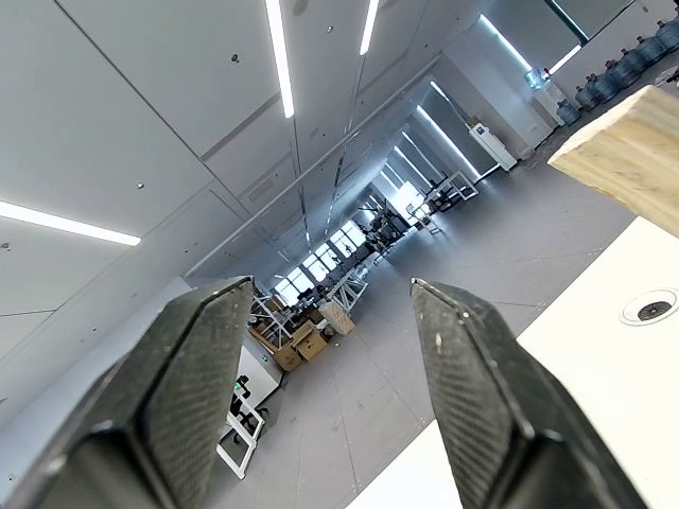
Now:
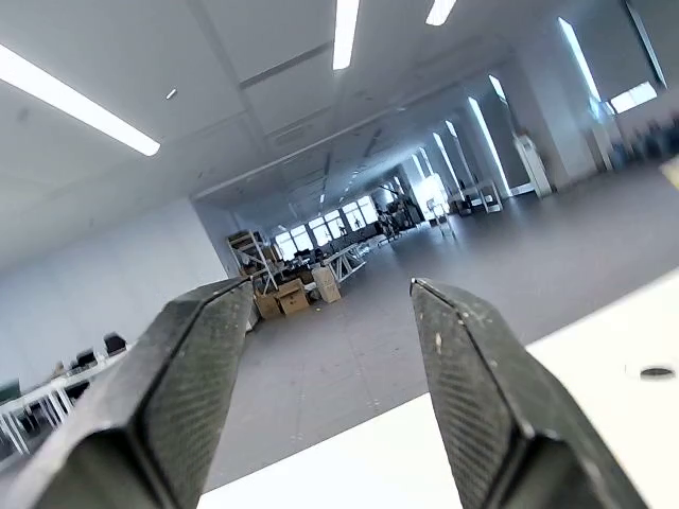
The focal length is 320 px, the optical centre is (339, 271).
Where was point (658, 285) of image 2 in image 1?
[635, 224]
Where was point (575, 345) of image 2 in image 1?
[576, 305]
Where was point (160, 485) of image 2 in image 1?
on the gripper
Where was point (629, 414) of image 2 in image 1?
[643, 357]
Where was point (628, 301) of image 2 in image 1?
[612, 248]
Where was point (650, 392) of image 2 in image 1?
[657, 330]
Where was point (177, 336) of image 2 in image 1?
on the gripper
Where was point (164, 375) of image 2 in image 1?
on the gripper
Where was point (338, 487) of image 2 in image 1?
out of view
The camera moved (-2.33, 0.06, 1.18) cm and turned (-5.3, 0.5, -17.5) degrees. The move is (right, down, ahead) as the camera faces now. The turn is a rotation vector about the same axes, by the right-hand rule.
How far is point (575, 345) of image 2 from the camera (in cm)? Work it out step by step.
Same point in image 1: (576, 305)
Lens distortion: small
Without the rotation = (576, 305) rotated by (5.3, -0.5, 17.5) degrees = (552, 343)
Shift in x = 552 - 575 = -23 px
Pixels from centre = 552 - 339 = 213 px
Depth = (focal length × move right - pixels from centre × move ahead) / shift = (320 × (-2.33) - 213 × 1.18) / (-23) = (-745.6 - 251.34) / (-23) = -996.94 / (-23) = 43.3 cm
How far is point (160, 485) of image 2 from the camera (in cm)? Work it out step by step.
Same point in image 1: it moves with the camera, so can't triangulate
Depth by eye ≈ 5.5 cm
